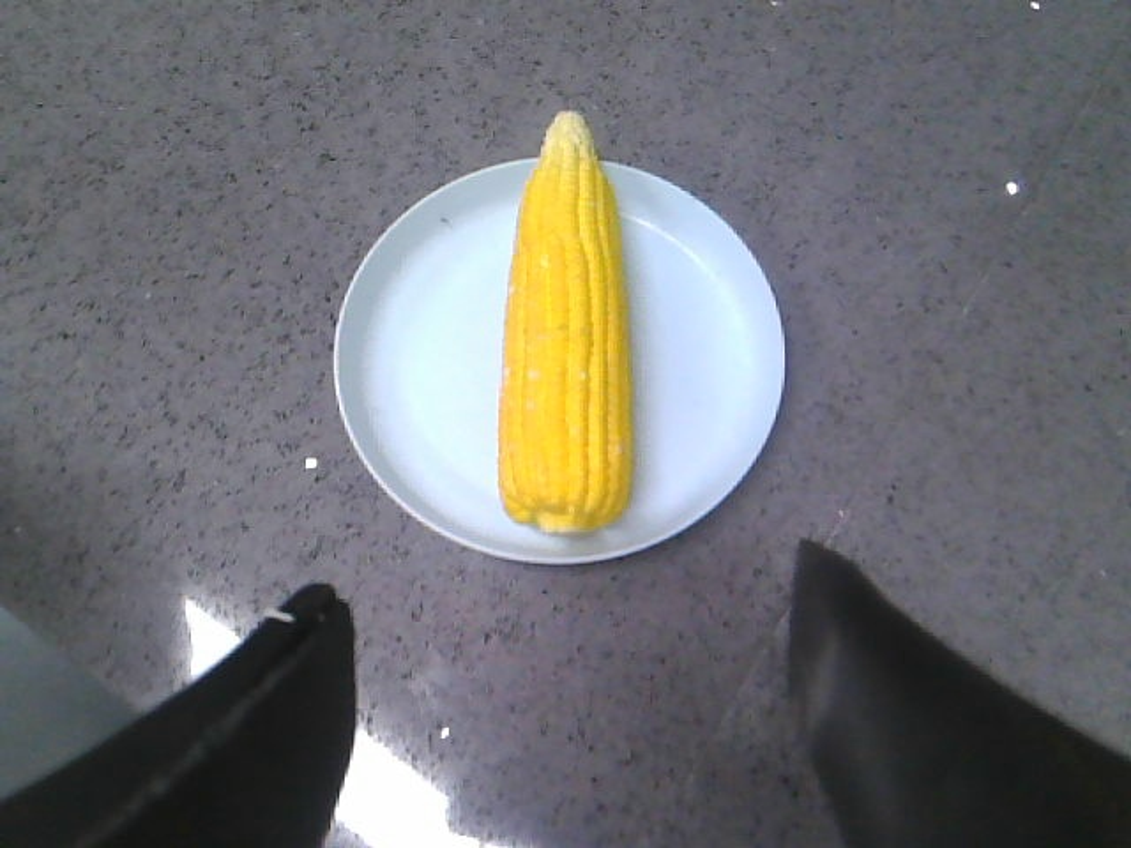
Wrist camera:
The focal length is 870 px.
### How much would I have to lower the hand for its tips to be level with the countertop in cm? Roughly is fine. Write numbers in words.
twenty-two centimetres

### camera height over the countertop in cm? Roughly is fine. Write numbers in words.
thirty-four centimetres

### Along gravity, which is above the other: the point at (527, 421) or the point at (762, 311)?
the point at (527, 421)

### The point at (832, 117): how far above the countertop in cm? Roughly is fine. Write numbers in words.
zero centimetres

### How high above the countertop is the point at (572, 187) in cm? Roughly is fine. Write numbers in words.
five centimetres

